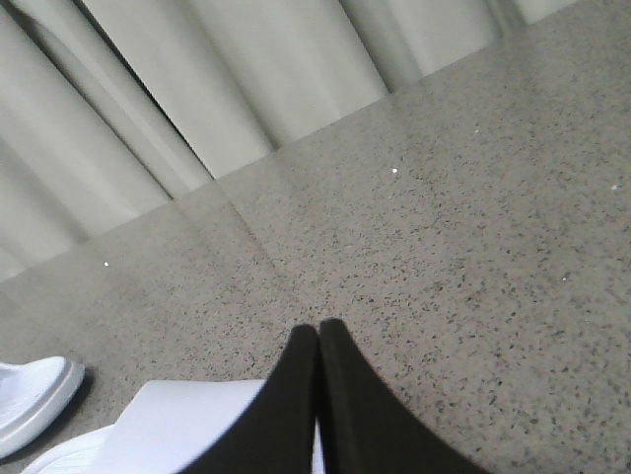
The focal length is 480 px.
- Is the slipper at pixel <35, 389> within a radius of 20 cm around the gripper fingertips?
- No.
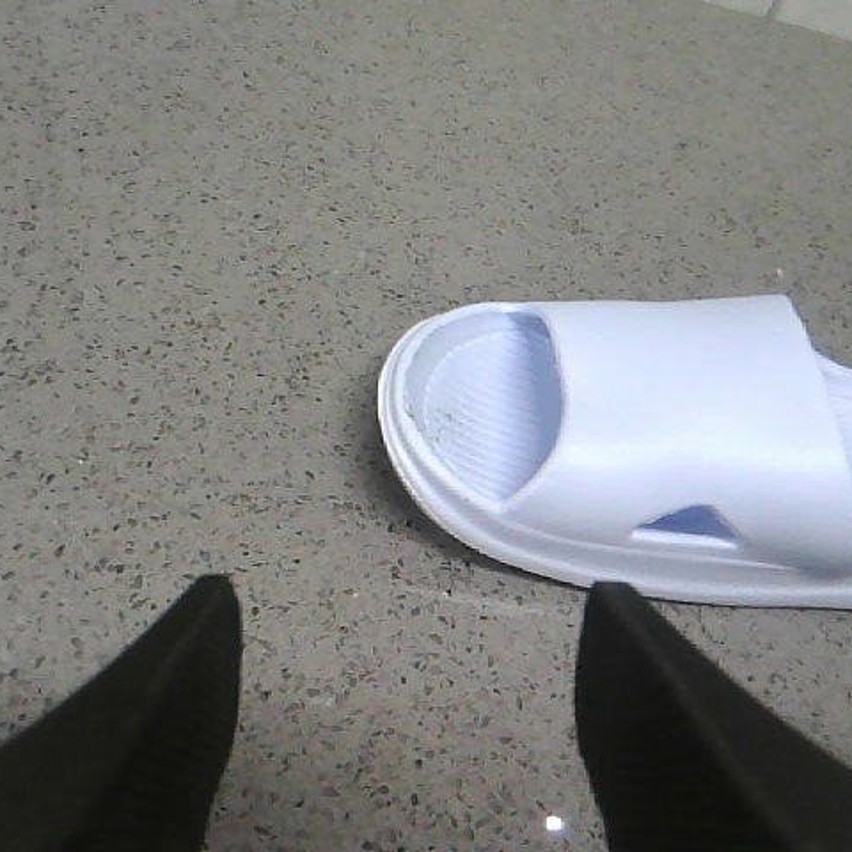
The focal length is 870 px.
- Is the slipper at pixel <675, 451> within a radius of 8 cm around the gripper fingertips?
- No.
